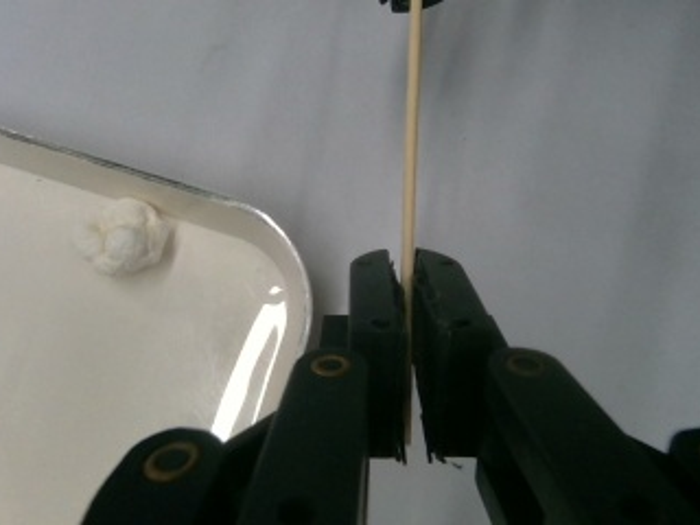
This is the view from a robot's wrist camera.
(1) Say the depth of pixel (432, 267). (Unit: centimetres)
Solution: 9.5 centimetres.
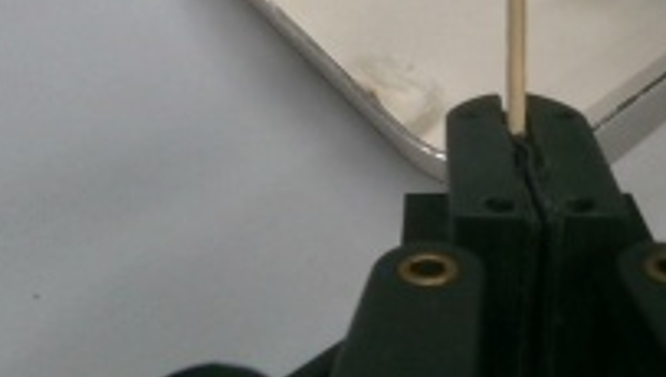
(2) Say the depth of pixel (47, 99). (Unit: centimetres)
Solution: 19.8 centimetres.
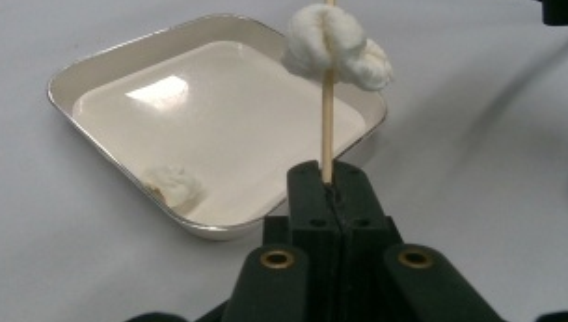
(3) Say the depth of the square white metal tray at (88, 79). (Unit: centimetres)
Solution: 23.7 centimetres.
